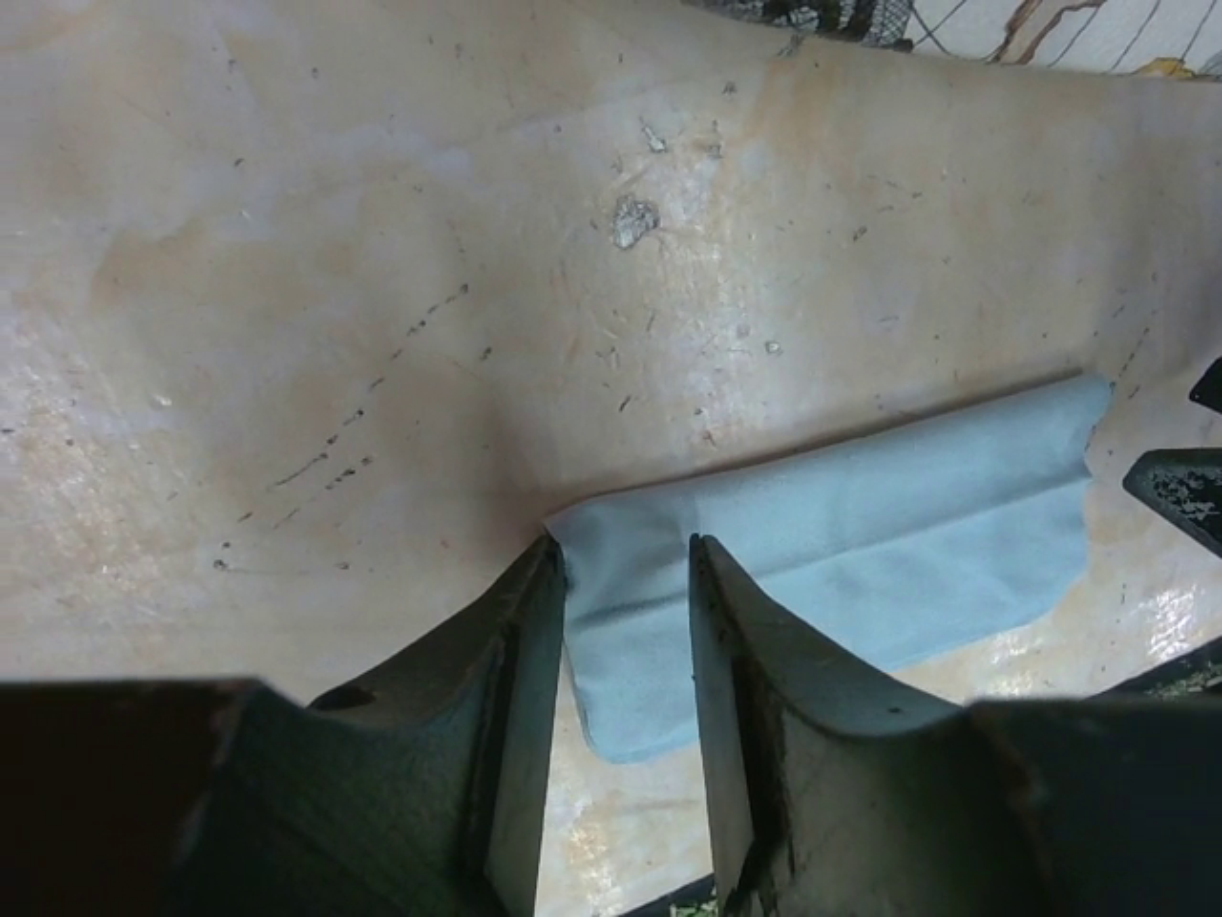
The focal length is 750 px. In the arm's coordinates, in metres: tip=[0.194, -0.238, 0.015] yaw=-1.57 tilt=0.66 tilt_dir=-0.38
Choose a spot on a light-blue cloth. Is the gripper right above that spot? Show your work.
Light-blue cloth: at (919, 539)
Where the gripper would land: (618, 545)
Error right in the picture ≈ 0.075 m
Error up in the picture ≈ -0.007 m
Picture right, in the arm's axes = (cos(yaw), sin(yaw)) = (cos(-1.57), sin(-1.57)) = (0.001, -1.000)
Picture up, in the arm's axes = (-sin(yaw), cos(yaw)) = (1.000, 0.001)
Move = error right × picture right + error up × picture up = 0.075 × (0.001, -1.000) + (-0.007) × (1.000, 0.001) = (-0.007, -0.075) m
Goal = tip + move = (0.194, -0.238) + (-0.007, -0.075) = (0.187, -0.313) m
Distance to move = √((-0.007)² + (-0.075)²) = 0.075 m
Lined up (within 0.02 m)? 0.075 ≥ 0.02, so no
